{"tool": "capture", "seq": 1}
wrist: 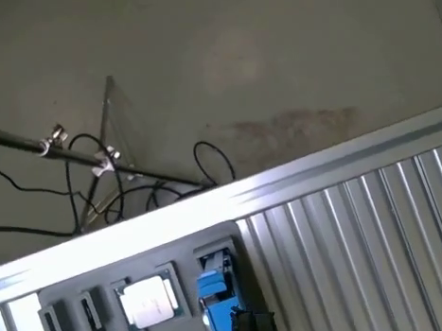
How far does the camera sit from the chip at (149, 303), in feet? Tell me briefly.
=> Around 1.1ft.
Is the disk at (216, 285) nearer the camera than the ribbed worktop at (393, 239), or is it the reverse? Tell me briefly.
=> The nearer one is the disk.
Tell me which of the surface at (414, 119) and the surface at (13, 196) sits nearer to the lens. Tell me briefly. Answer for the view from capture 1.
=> The surface at (414, 119) is closer to the camera.
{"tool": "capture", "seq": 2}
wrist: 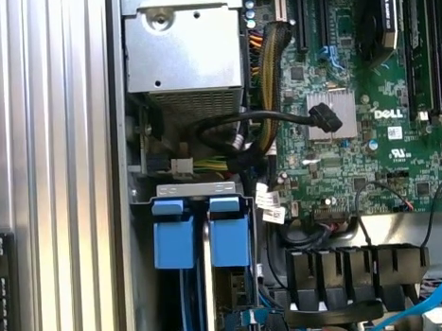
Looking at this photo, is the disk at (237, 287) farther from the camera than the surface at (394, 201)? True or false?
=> false
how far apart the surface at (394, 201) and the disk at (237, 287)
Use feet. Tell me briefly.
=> Roughly 0.7ft.
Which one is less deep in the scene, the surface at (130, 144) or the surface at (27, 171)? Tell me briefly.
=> The surface at (130, 144), I think.
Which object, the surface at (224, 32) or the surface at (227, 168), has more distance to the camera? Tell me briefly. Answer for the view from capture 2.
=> The surface at (227, 168) is the more distant one.
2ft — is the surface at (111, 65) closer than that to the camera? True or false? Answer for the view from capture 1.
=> false
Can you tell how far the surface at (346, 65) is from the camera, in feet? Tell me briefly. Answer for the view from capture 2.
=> Estimated at 1.2ft.
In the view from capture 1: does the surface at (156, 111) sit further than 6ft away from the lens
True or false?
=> false
